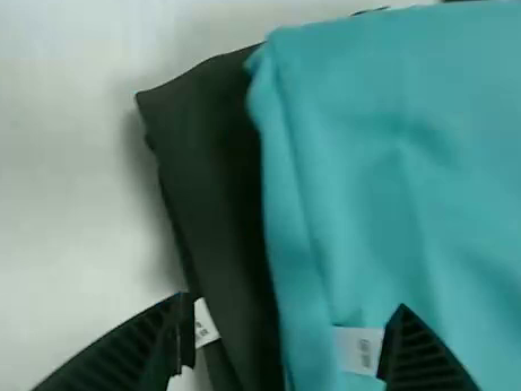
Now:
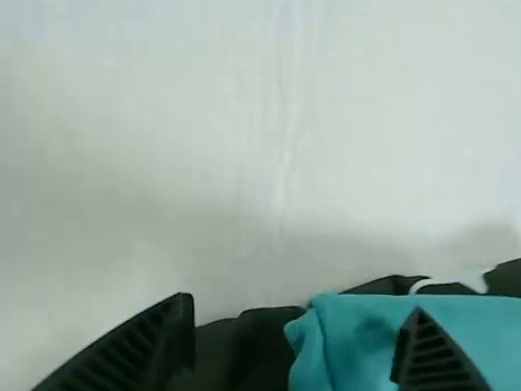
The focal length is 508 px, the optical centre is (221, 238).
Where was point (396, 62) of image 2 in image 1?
out of view
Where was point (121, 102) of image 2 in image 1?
out of view
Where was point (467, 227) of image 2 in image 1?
out of view
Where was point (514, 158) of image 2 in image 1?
out of view
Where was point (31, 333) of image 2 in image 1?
out of view
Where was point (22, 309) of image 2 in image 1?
out of view
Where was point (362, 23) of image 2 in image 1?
out of view
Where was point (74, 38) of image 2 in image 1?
out of view
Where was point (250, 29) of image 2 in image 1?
out of view
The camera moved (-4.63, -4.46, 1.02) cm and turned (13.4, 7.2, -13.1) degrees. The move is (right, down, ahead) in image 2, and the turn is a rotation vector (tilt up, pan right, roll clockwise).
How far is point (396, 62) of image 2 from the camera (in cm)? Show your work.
Match in image 1: out of view, so can't triangulate
Depth: about 19.4 cm
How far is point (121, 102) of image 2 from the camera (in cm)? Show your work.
Match in image 1: out of view, so can't triangulate
Depth: about 18.1 cm
